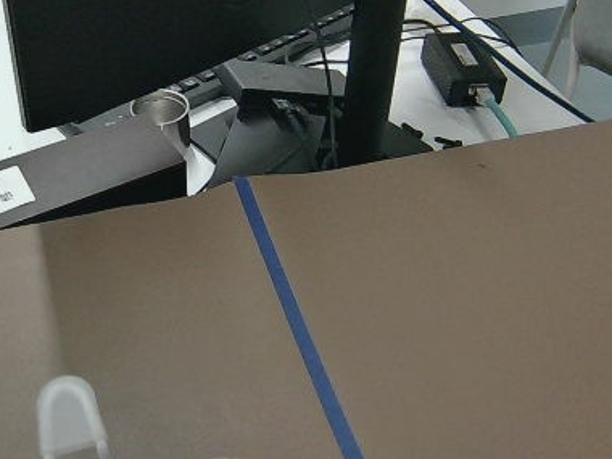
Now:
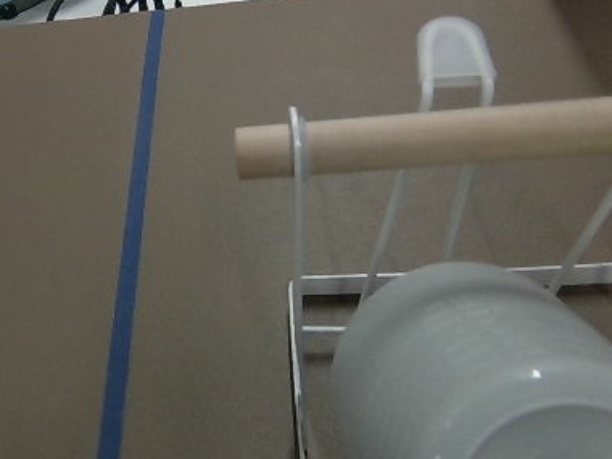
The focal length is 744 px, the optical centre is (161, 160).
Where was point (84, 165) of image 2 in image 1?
out of view
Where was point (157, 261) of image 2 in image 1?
out of view
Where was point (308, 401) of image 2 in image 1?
out of view
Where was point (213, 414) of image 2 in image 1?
out of view
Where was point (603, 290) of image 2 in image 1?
out of view
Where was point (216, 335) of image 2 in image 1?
out of view
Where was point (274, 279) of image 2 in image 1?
out of view
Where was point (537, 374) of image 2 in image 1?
out of view
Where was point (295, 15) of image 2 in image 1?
out of view
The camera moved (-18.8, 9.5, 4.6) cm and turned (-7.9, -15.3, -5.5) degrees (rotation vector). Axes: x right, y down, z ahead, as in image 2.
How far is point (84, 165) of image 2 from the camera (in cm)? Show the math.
Same point in image 1: out of view, so can't triangulate
Depth by eye: about 43.4 cm
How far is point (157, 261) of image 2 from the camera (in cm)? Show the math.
Same point in image 1: out of view, so can't triangulate
Depth by eye: about 37.9 cm
